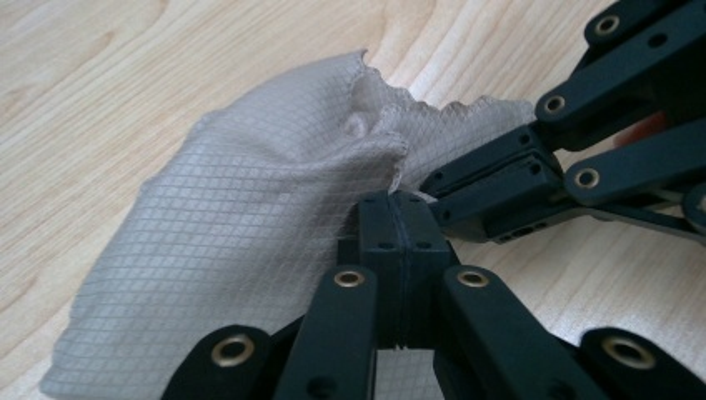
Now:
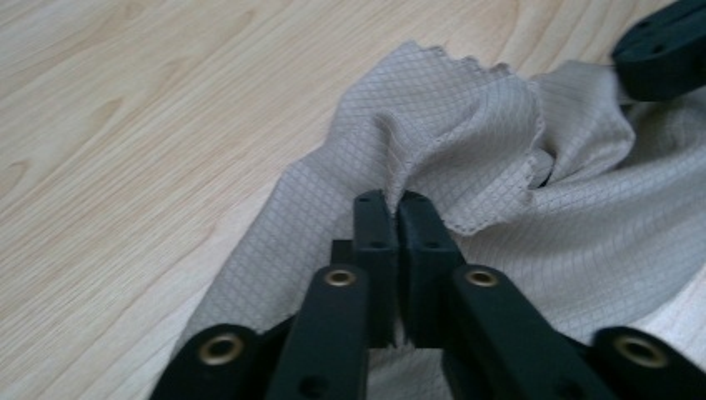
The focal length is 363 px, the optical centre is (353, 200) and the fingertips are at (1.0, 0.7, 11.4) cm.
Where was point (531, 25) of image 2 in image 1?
[396, 45]
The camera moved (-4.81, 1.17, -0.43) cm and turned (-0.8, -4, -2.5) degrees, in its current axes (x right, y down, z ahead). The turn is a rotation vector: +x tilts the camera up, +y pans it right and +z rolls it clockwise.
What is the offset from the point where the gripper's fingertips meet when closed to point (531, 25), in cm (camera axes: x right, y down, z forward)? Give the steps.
Same point in image 1: (396, 45)
Lens distortion: small
Without the rotation = (396, 45) rotated by (0.8, 4, 2.5) degrees = (429, 40)
Shift in x = 429 - 531 = -102 px
Pixels from centre = 429 - 353 = 76 px
Depth = (focal length × move right - pixels from centre × move ahead) / shift = (363 × (-4.81) - 76 × (-0.43)) / (-102) = (-1746.03 - (-32.68)) / (-102) = -1713.35 / (-102) = 16.8 cm
Right of the camera = (x - centre x) × depth / focal length = (531 - 353) × 16.8 / 363 = 8.2 cm
Down from the camera = (y - centre y) × depth / focal length = (25 - 200) × 16.8 / 363 = -8.1 cm
Offset = (right, down, depth) - fingertips = (8.2, -8.1, 16.8) - (1.0, 0.7, 11.4) = (7.2, -8.8, 5.4) cm
Between the fingers? no
